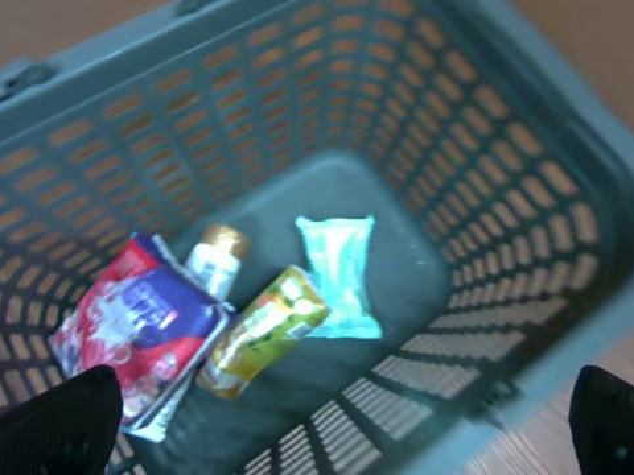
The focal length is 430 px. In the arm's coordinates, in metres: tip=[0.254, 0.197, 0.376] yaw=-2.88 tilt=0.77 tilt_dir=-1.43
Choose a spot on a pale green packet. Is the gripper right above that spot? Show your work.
Pale green packet: at (334, 236)
Spot straight below the gripper: (296, 379)
Error right in the picture ≈ 0.035 m
Error up in the picture ≈ 0.141 m
Picture right, in the arm's axes = (cos(yaw), sin(yaw)) = (cos(-2.88), sin(-2.88)) = (-0.966, -0.259)
Picture up, in the arm's axes = (-sin(yaw), cos(yaw)) = (0.259, -0.966)
Move = error right · picture right + error up · picture up = 0.035 · (-0.966, -0.259) + 0.141 · (0.259, -0.966) = (0.003, -0.145) m
Target = tip + move = (0.254, 0.197) + (0.003, -0.145) = (0.257, 0.052) m
Distance to move = √(0.003² + (-0.145)²) = 0.145 m
Lined up (within 0.02 m)? 0.145 ≥ 0.02, so no
